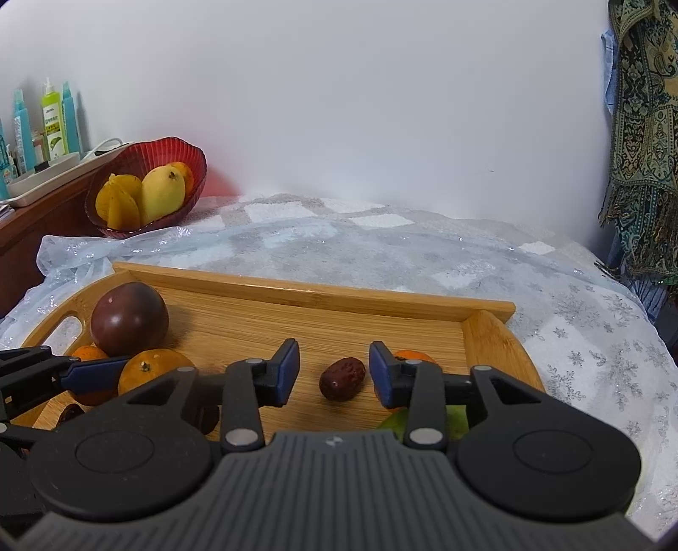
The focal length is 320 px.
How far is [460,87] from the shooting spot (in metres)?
0.411

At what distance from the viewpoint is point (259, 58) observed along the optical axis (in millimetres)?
437

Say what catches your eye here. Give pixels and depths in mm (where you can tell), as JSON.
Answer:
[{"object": "pale snowflake-patterned cloth", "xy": [593, 348], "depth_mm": 213}, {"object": "wrinkled red date", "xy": [341, 378], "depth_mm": 176}, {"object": "green fruit", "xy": [393, 422]}]

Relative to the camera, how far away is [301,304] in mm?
253

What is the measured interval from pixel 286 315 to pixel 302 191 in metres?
0.368

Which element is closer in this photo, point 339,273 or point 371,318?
point 371,318

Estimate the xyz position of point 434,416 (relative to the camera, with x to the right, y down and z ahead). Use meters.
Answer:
(0.023, 0.033, 0.064)

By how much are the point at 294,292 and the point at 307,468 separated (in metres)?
0.206

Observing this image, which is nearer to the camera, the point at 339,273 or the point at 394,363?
the point at 394,363

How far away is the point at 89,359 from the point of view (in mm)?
153

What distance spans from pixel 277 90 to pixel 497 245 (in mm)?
423

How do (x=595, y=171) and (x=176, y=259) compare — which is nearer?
(x=176, y=259)

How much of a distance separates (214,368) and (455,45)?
527 millimetres

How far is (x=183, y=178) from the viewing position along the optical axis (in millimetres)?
409

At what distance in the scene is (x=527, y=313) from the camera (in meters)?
0.258

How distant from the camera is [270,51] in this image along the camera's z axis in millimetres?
428

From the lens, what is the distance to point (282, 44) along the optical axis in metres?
0.419

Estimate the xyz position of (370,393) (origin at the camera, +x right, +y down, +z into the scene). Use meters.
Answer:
(0.021, 0.076, 0.186)
